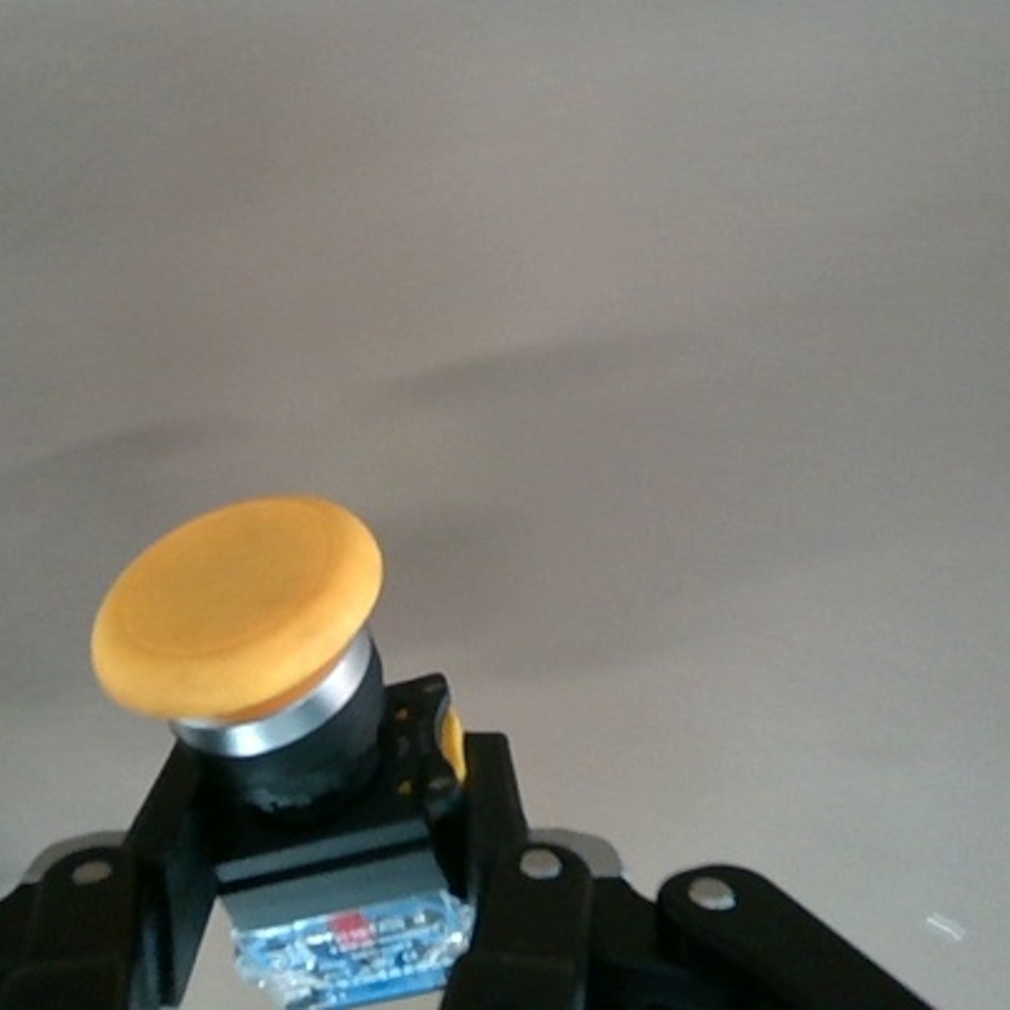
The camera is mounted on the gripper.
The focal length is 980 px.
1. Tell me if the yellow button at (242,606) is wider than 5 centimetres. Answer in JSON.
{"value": false}
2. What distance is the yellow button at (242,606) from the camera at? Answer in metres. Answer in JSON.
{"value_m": 0.124}
